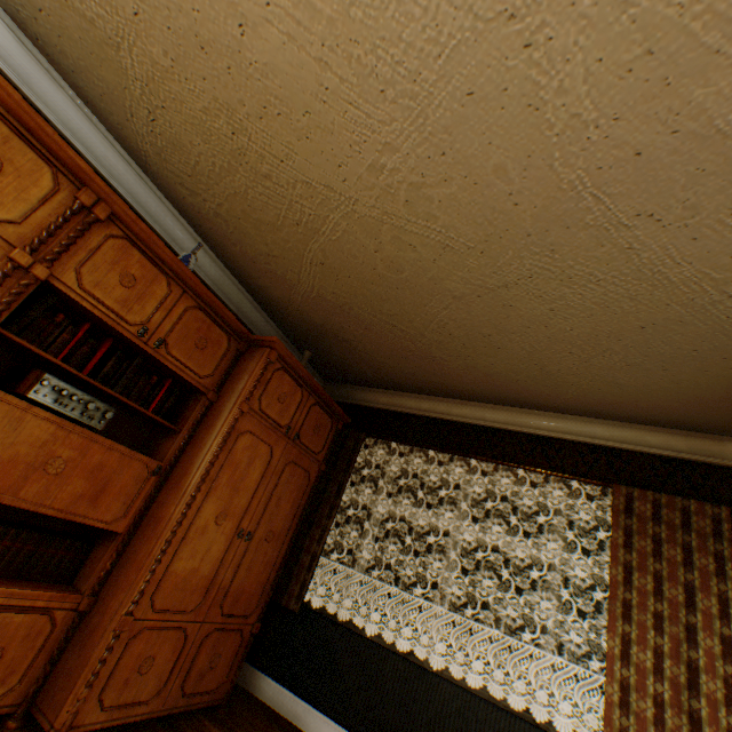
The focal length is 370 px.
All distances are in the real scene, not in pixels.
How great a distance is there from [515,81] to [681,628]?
3524 millimetres

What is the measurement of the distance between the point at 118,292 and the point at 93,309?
17 cm

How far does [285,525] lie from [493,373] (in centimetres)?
236

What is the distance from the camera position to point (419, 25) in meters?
1.48

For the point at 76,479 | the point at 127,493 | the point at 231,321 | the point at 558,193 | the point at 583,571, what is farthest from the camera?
the point at 583,571

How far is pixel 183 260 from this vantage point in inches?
126

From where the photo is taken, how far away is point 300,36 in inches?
65.0

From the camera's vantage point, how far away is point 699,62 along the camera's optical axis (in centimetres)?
130

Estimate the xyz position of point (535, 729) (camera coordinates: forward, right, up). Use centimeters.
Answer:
(258, 120, -256)

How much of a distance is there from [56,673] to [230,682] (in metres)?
1.33

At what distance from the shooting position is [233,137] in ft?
7.30

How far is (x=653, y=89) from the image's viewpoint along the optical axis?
1398mm

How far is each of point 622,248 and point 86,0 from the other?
3.04 m

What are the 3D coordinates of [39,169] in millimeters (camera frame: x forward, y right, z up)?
(1820, -1624, 976)

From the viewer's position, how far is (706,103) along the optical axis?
138 cm

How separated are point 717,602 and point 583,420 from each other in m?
1.51

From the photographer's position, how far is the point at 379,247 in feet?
8.45

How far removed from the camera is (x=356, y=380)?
4617 mm

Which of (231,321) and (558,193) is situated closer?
(558,193)

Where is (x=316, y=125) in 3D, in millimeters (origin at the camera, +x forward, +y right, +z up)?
(1979, -269, 1301)

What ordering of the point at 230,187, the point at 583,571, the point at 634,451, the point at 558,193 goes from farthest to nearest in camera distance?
the point at 634,451 → the point at 583,571 → the point at 230,187 → the point at 558,193

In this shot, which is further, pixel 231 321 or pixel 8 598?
pixel 231 321

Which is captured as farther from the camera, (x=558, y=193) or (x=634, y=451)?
(x=634, y=451)
